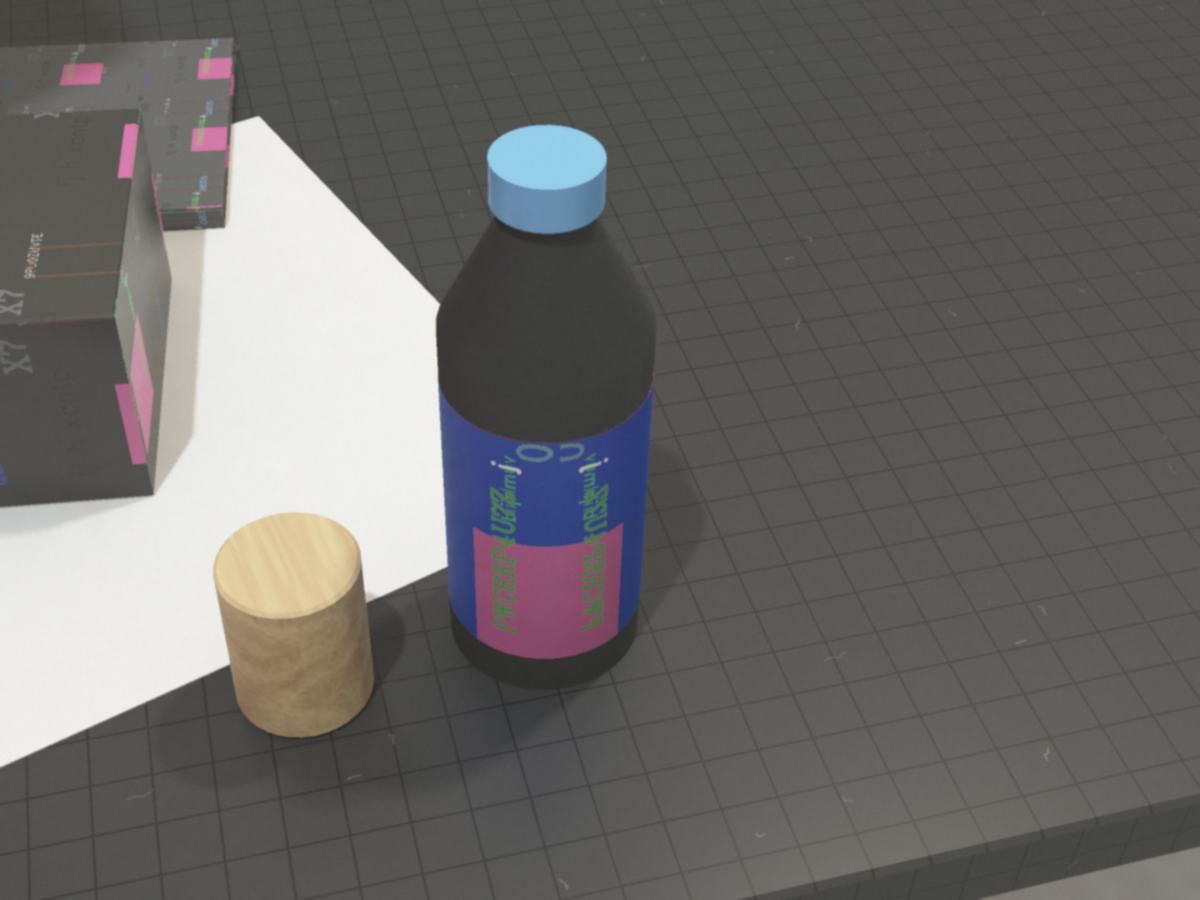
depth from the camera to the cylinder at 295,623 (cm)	45.7
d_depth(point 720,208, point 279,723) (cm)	22.0
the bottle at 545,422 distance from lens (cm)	43.4
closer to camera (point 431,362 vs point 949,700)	point 949,700
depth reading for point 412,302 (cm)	65.1
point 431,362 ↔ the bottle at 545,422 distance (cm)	19.8
